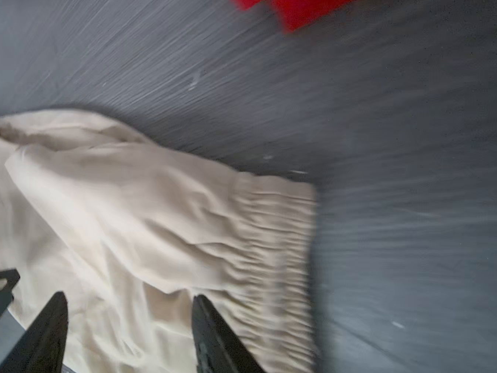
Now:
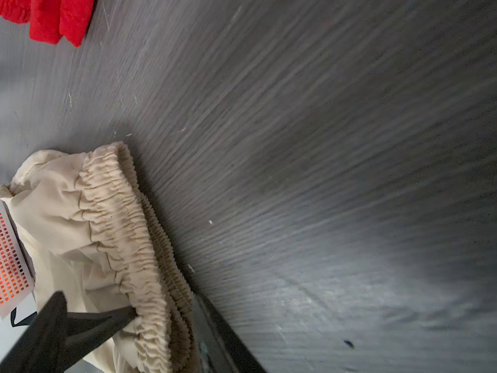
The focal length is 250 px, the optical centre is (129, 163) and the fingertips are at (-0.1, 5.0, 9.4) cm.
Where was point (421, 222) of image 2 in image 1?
out of view
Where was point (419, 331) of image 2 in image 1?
out of view
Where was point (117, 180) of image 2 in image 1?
[299, 235]
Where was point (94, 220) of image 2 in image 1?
[235, 264]
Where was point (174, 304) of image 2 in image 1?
out of view
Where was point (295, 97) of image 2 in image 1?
out of view
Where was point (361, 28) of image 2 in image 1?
out of view
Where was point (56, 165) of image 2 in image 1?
[182, 164]
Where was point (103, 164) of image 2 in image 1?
[289, 206]
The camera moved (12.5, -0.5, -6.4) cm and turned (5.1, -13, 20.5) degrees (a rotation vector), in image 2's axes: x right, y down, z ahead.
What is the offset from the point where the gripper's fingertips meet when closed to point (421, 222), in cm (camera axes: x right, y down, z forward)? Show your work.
In image 1: out of view, so can't triangulate
Depth ≈ 7.7 cm
Right of the camera = (x - centre x) · depth / focal length = (421 - 129) · 7.7 / 250 = 9.0 cm
Down from the camera = (y - centre y) · depth / focal length = (222 - 163) · 7.7 / 250 = 1.8 cm
From the fingertips = (right, down, depth) - fingertips = (9.0, 1.8, 7.7) - (-0.1, 5.0, 9.4) = (9.1, -3.2, -1.7) cm
Is that point where the fingertips would close? no
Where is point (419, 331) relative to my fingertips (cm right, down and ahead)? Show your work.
In image 1: out of view, so can't triangulate
Depth ≈ 8.4 cm
Right of the camera ≈ 9.9 cm
Down from the camera ≈ 5.3 cm
From the fingertips = (right, down, depth) - fingertips = (9.9, 5.3, 8.4) - (-0.1, 5.0, 9.4) = (10.0, 0.3, -1.0) cm
Is that point where the fingertips would close? no
